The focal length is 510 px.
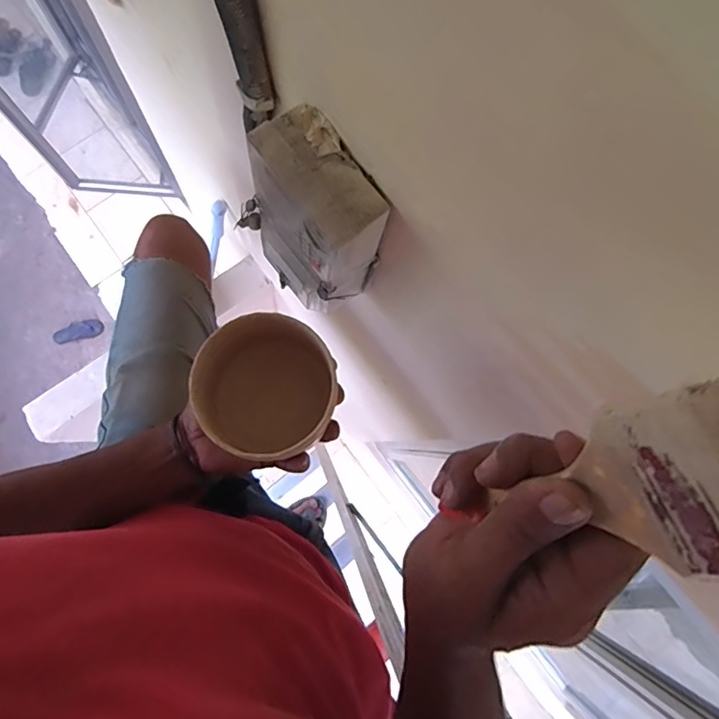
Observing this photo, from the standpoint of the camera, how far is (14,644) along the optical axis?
8.10 inches

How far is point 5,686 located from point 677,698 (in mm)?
839

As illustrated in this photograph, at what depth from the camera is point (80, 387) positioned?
1.079m

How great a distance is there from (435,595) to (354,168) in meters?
0.288

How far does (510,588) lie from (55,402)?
110.8cm

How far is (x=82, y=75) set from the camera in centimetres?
182.4

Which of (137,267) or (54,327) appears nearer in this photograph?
(137,267)

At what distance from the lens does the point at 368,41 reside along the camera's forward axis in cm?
46.4

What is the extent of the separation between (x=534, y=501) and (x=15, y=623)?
0.225 metres

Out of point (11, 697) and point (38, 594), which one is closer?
point (11, 697)

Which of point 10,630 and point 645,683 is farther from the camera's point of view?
point 645,683

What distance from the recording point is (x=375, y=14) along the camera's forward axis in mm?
449

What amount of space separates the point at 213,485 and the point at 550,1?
1.947 feet

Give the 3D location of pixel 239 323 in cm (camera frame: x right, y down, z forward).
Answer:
(-9.3, -2.8, 37.5)

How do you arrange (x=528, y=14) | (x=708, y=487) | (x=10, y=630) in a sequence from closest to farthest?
(x=708, y=487)
(x=10, y=630)
(x=528, y=14)

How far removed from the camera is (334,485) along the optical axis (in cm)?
144.3

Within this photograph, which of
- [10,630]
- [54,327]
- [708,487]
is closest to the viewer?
[708,487]

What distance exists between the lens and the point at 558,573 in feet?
0.742

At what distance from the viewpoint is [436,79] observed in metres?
0.521

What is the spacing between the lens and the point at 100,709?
200mm

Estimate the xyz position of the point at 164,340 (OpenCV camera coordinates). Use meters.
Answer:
(-0.222, -0.023, 0.555)

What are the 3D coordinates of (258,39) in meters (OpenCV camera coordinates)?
(-0.079, -0.245, 0.363)

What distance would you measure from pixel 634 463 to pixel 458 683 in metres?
0.163
